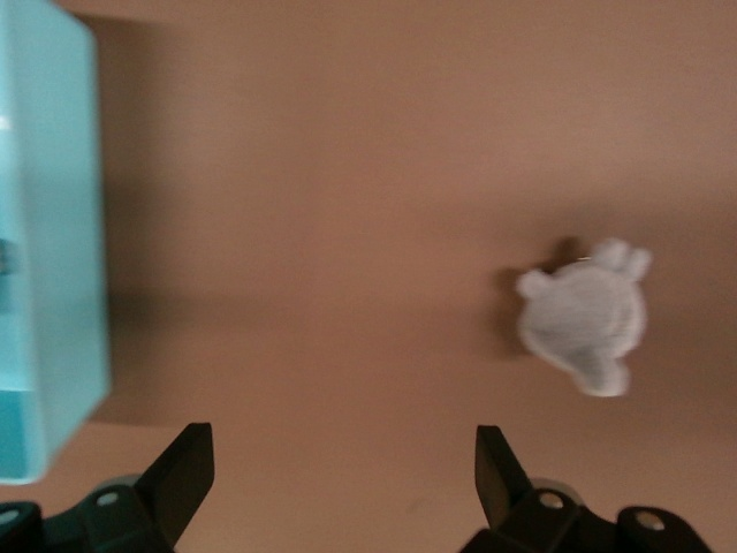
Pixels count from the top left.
Is the grey plush toy lost if only the left half of the frame is kept?
[A] yes
[B] no

[A]

Would a small rightward step of the gripper, as seen by the wrist camera, shrink its side-to-side gap to the grey plush toy?
[A] yes
[B] no

[A]

Which side edge of the image is the blue container seen at (54, 373) not close to, left or right?
[A] right
[B] left

[A]

